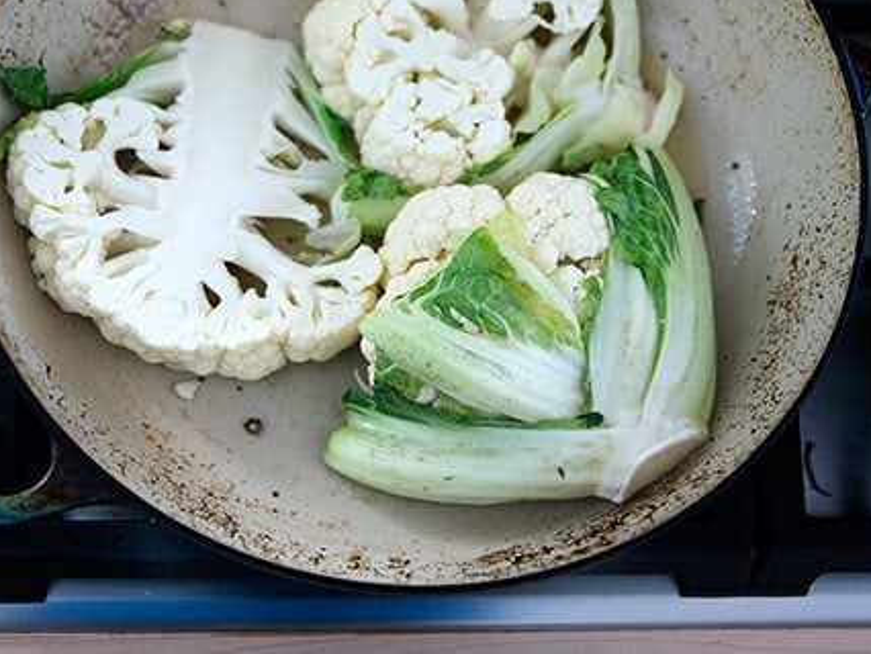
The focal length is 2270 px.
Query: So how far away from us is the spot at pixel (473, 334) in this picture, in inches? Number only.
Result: 29.0
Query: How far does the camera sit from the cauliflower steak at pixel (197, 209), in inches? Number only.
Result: 30.4
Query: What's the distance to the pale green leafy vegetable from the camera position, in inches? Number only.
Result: 29.0
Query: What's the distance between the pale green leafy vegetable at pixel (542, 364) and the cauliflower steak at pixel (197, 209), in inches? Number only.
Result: 5.1
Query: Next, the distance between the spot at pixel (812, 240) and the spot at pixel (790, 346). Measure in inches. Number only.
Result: 1.5
